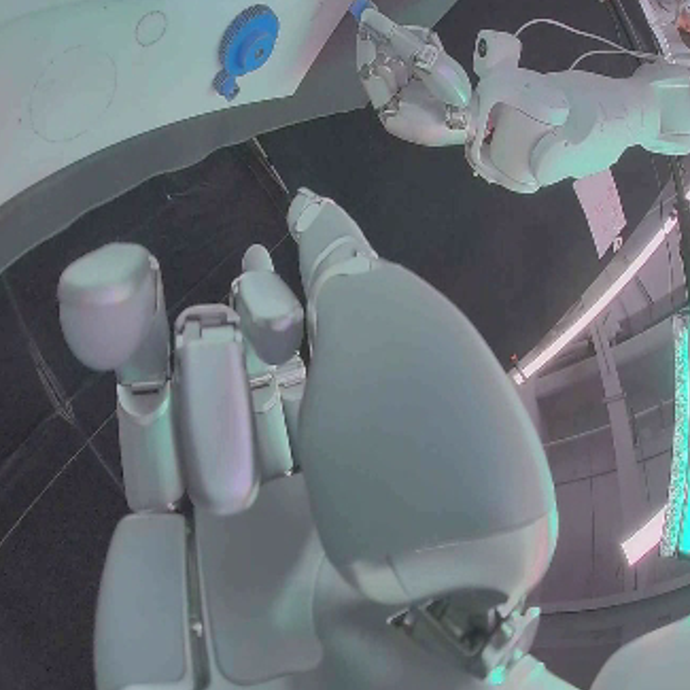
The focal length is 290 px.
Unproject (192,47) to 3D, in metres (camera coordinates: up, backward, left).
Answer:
(0.182, -0.153, 0.122)

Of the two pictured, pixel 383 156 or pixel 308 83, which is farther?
pixel 383 156

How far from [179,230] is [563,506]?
10.452ft

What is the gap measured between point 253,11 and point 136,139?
13.7cm

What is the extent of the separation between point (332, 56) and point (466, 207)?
748 mm

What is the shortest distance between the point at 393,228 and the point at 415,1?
66.6cm

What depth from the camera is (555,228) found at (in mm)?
899

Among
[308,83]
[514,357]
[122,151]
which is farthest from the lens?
[514,357]

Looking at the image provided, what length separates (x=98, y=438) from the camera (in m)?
0.498

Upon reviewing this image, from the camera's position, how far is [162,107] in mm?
181

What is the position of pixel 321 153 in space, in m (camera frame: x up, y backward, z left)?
(0.528, -0.893, 0.082)

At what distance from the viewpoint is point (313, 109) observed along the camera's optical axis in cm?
45.3

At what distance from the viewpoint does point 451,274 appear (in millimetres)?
1014

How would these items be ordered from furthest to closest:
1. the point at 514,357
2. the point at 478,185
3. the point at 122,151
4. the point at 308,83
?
the point at 514,357
the point at 478,185
the point at 308,83
the point at 122,151

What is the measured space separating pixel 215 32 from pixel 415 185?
34.35 inches

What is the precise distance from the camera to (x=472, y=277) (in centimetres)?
100.8

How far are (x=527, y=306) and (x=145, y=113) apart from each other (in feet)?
4.095

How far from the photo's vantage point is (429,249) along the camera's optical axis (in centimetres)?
99.1

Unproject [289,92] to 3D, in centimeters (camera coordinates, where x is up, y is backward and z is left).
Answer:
(28.9, -33.9, 8.1)

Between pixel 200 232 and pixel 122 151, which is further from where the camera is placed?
pixel 200 232

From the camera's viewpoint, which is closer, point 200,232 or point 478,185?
point 200,232

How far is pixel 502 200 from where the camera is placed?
2.936 ft

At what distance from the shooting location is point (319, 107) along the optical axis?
0.469 metres
